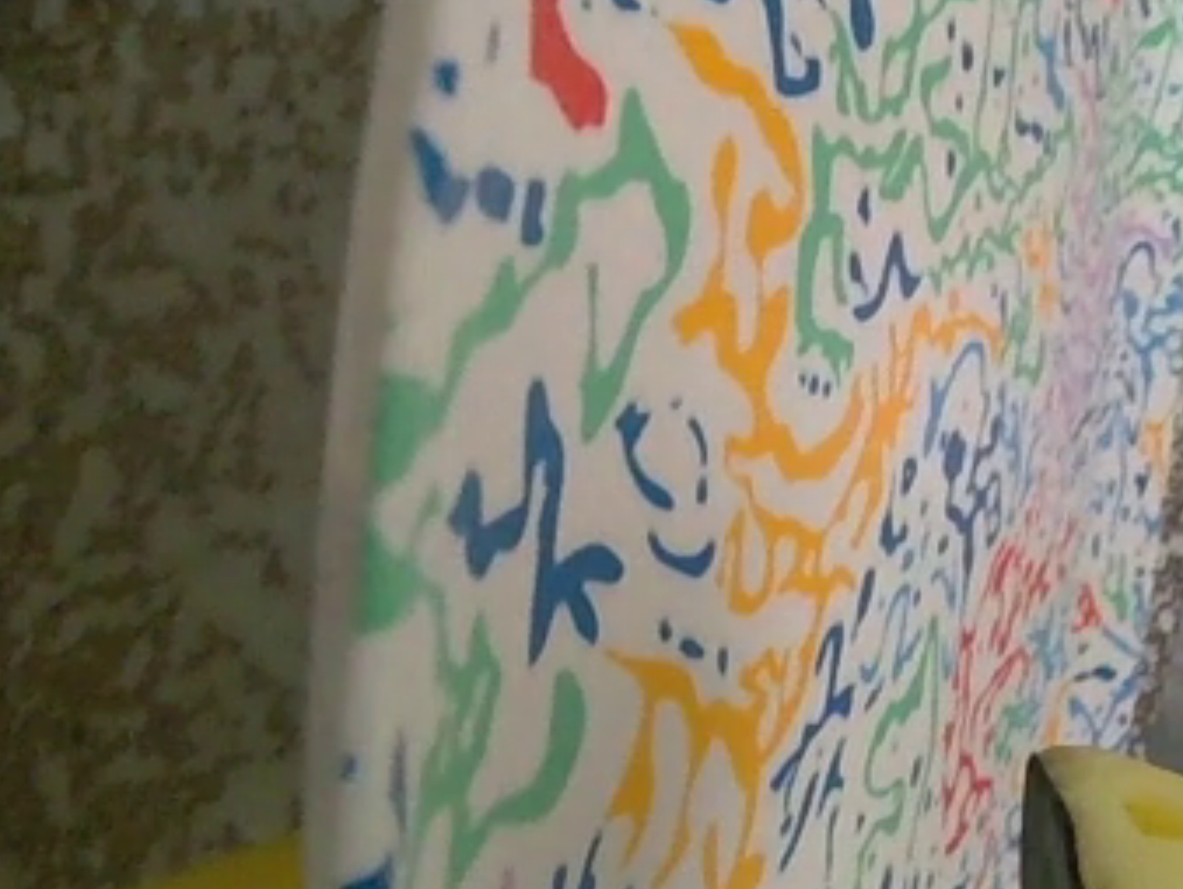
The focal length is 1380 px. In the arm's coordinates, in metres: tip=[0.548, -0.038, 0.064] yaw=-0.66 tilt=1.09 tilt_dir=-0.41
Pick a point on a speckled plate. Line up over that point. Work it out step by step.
Speckled plate: at (775, 407)
Going straight down, the gripper lands at: (719, 801)
Offset right in the image ~ 0.011 m
Offset up in the image ~ 0.026 m
Image right, in the arm's axes = (cos(yaw), sin(yaw)) = (cos(-0.66), sin(-0.66)) = (0.790, -0.613)
Image up, in the arm's axes = (-sin(yaw), cos(yaw)) = (0.613, 0.790)
Move = offset right * image right + offset up * image up = 0.011 * (0.790, -0.613) + 0.026 * (0.613, 0.790) = (0.025, 0.014) m
Target = tip + move = (0.548, -0.038) + (0.025, 0.014) = (0.573, -0.024) m
Distance to move = sqrt(0.025**2 + 0.014**2) = 0.029 m
Lined up to begin with (within 0.02 m)? 0.029 >= 0.02, so no
